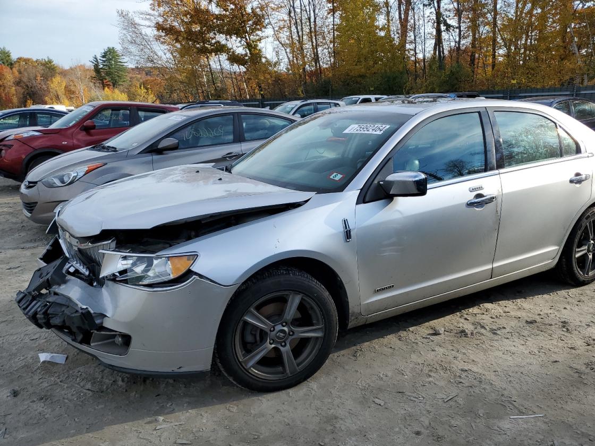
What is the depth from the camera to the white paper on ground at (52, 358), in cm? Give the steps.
Opposite edges: (38, 357), (66, 359)
Actual span across the view ≈ 19.5 cm
Span in the image = √((66 − 38)² + (359 − 357)²) = 28 px
Focal length ≈ 520 px
Depth = focal length × actual span / span in the image = 520 × 19.5 / 28 = 362.1 cm
